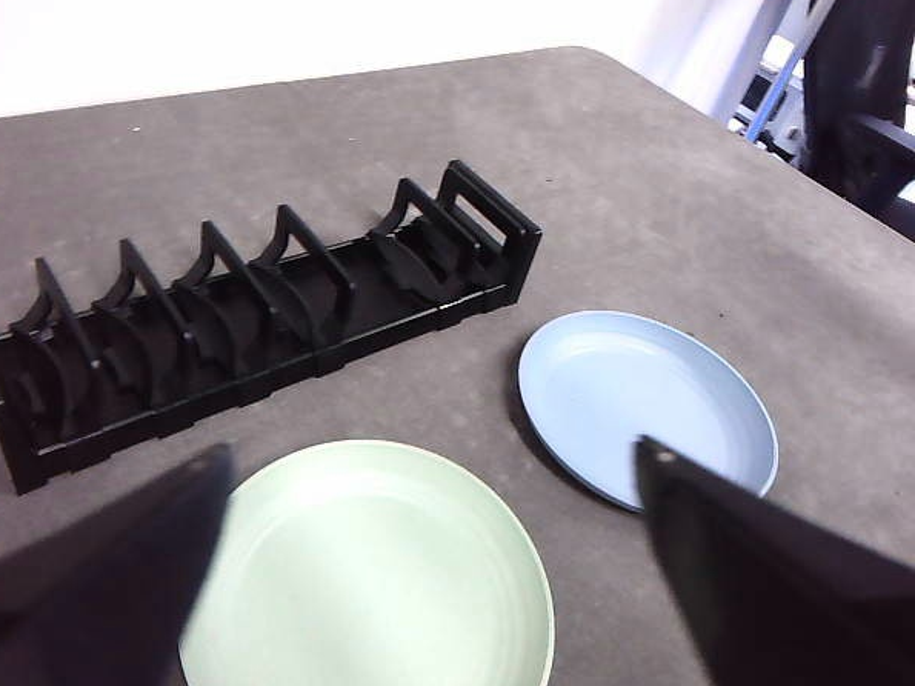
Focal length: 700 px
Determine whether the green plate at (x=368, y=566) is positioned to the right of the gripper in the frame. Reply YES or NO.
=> NO
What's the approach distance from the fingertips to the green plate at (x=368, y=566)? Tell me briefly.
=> The approach depth from the fingertips to the green plate at (x=368, y=566) is about 0.220 metres.
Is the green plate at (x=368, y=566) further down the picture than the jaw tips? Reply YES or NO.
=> YES.
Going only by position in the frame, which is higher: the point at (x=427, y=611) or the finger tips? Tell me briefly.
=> In the frame, the finger tips appear higher than the point at (x=427, y=611).
